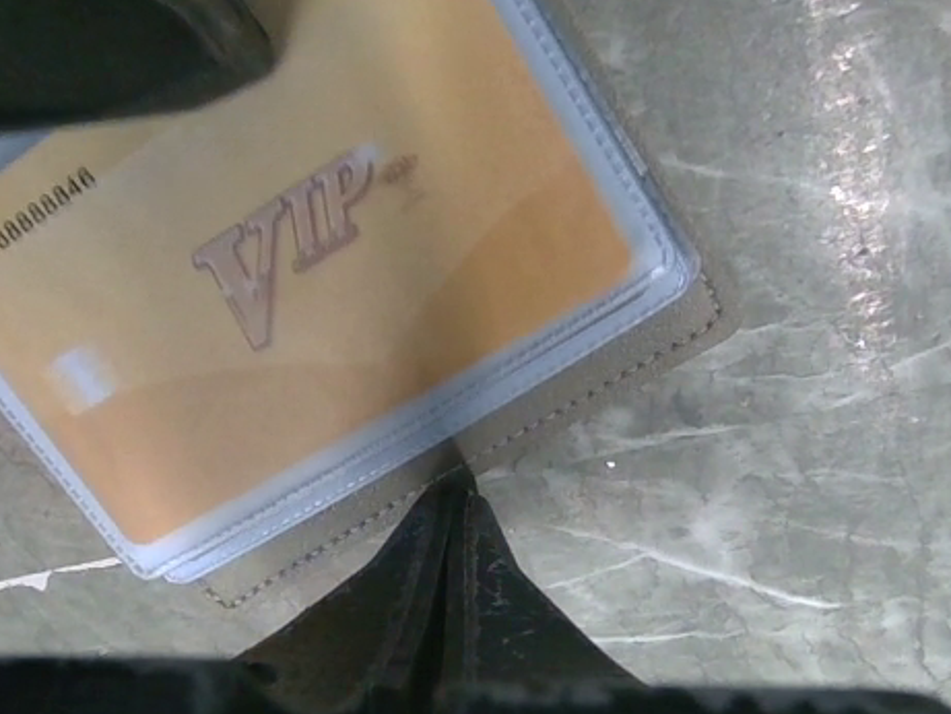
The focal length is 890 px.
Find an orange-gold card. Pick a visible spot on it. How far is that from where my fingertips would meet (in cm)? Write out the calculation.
Where the fingertips would meet: at (456, 512), depth ≈ 14.9 cm
Orange-gold card: at (242, 283), depth ≈ 12.1 cm
Forward = object depth − fingertip depth = 12.1 − 14.9 = -2.8 cm
Right of the fingertips ≈ -2.8 cm
Down from the fingertips ≈ -3.4 cm
Total distance = √(forward² + right² + down²) = √((-2.8)² + (-2.8)² + (-3.4)²) = 5.2 cm
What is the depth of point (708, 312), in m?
0.136
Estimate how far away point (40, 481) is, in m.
0.152
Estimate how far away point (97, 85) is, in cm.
9.0
